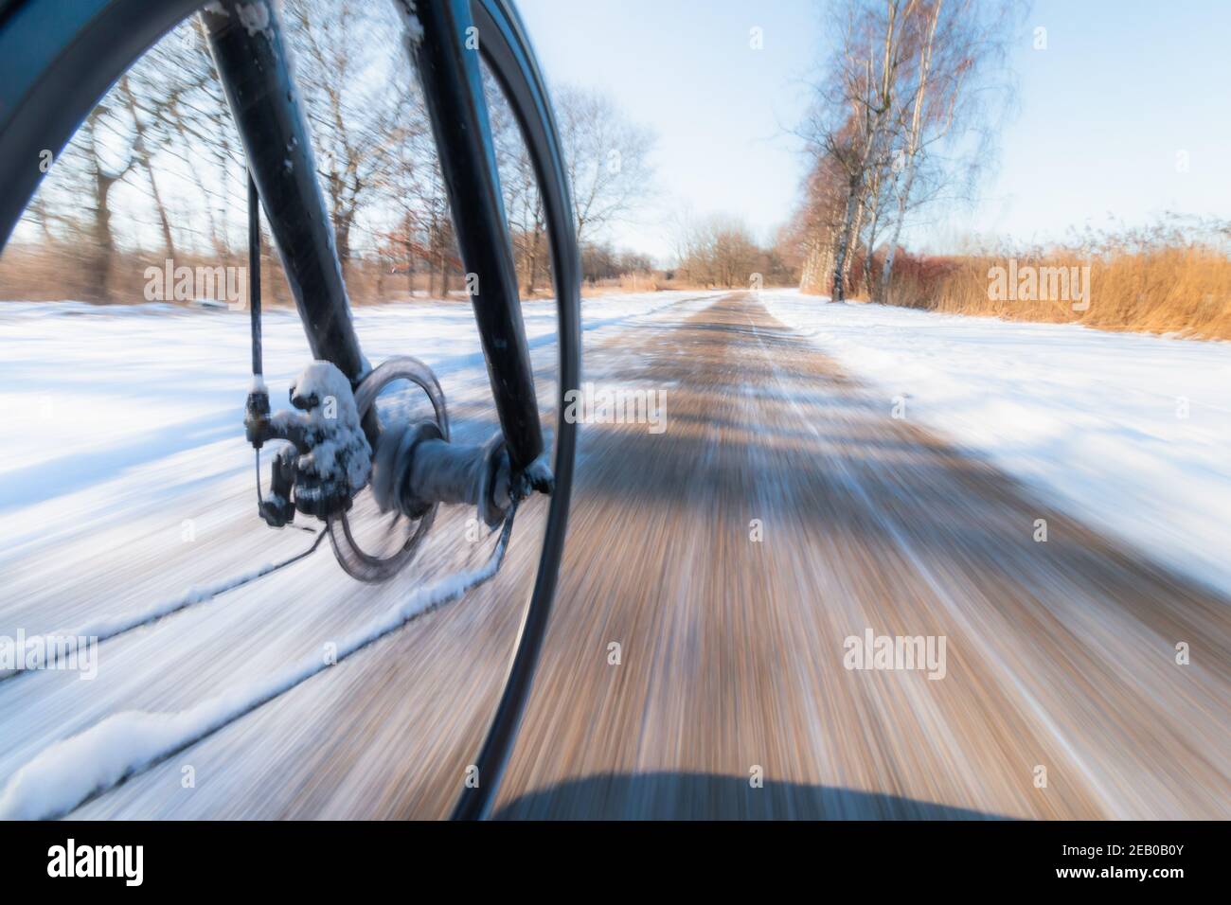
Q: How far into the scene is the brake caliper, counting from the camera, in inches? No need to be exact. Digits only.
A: 14
